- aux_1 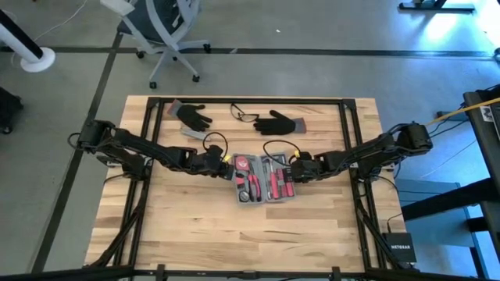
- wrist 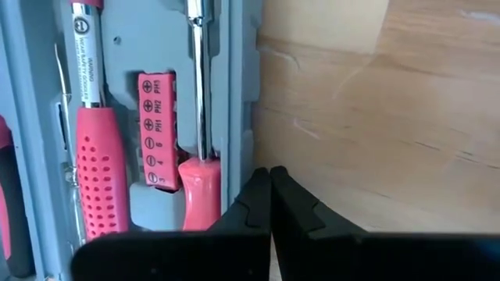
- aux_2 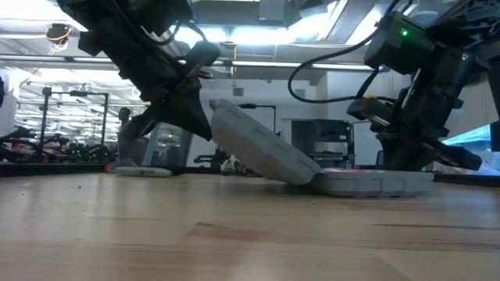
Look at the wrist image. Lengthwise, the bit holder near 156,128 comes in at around 0.05 m.
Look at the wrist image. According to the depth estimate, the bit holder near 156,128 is 0.10 m from the camera.
